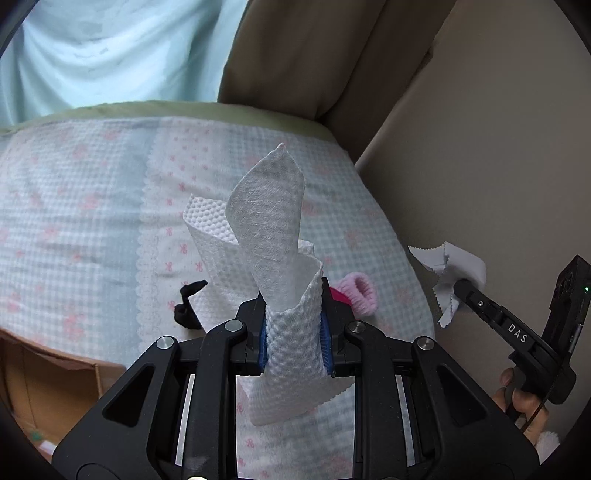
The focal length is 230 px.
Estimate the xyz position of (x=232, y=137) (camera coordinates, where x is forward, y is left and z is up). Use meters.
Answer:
(0.511, 0.154, 0.214)

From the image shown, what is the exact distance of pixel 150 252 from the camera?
12.01 inches

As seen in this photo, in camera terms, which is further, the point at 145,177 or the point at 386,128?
the point at 386,128

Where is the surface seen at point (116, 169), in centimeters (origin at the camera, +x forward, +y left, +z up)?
(34.6, 36.5, 11.5)

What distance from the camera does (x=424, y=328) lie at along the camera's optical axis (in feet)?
1.319

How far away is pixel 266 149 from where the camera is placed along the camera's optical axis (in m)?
0.534

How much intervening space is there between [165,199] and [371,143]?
736mm

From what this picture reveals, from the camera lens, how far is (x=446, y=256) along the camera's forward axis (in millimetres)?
195

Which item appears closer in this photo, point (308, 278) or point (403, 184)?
point (308, 278)

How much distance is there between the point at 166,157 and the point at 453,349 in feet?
2.929

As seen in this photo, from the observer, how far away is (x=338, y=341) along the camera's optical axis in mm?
74

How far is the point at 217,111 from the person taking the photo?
559 mm

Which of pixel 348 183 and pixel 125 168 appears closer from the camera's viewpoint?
pixel 125 168

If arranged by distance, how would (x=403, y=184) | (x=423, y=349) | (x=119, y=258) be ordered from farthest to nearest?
1. (x=403, y=184)
2. (x=119, y=258)
3. (x=423, y=349)

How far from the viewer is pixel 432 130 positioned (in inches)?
22.12

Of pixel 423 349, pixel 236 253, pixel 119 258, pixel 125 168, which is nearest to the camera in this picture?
pixel 423 349

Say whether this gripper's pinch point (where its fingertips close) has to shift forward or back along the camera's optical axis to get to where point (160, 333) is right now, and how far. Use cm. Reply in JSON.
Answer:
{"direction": "forward", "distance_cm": 12.0}

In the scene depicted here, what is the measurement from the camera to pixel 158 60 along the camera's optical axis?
0.546 m

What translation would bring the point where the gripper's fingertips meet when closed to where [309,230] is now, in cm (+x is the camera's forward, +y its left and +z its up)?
(31.4, -2.6, 2.6)

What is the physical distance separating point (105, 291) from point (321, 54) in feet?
2.419

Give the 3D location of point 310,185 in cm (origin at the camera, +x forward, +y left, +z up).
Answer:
(51.2, -3.1, 9.3)

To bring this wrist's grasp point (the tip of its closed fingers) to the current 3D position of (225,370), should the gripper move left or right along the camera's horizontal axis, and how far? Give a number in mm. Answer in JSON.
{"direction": "left", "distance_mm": 21}

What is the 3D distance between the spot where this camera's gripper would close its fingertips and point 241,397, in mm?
238

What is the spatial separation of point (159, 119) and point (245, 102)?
0.298 metres

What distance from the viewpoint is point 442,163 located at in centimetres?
54.7

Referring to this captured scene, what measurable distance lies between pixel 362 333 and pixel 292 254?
41mm

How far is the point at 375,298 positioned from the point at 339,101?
0.634 meters
